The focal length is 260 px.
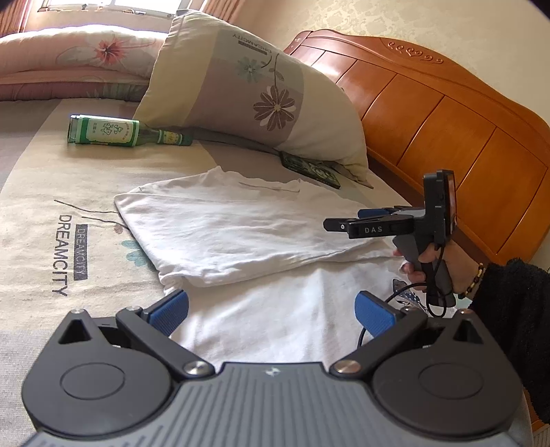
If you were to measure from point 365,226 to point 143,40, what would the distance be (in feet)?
2.221

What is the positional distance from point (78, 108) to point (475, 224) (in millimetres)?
1203

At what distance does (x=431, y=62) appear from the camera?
0.793 metres

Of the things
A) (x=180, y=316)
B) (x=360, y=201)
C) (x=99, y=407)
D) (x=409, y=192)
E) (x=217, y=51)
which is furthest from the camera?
(x=409, y=192)

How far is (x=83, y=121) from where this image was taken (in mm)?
299

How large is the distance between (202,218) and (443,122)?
965mm

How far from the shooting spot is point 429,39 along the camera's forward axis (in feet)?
2.692

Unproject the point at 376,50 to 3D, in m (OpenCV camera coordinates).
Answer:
(0.536, -0.938, 0.993)

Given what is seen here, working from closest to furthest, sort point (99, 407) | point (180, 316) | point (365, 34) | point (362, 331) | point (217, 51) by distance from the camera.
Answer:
point (99, 407)
point (180, 316)
point (362, 331)
point (217, 51)
point (365, 34)

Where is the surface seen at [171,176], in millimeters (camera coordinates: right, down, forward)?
(-148, -81, 351)

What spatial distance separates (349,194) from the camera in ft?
2.027

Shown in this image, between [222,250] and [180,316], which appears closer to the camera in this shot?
[180,316]

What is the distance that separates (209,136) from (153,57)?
0.961ft

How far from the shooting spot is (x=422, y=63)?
82.3 cm

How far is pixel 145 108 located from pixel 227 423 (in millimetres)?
517

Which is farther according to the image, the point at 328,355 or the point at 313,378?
the point at 328,355

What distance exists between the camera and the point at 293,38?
1.516m

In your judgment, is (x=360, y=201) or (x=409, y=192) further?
(x=409, y=192)

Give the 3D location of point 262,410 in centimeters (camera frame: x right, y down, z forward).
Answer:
(-0.2, 3.9, 4.6)

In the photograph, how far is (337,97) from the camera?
0.636 metres

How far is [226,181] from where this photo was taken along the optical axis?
1.287ft

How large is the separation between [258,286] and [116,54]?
63.1 centimetres

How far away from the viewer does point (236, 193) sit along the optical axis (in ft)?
1.245
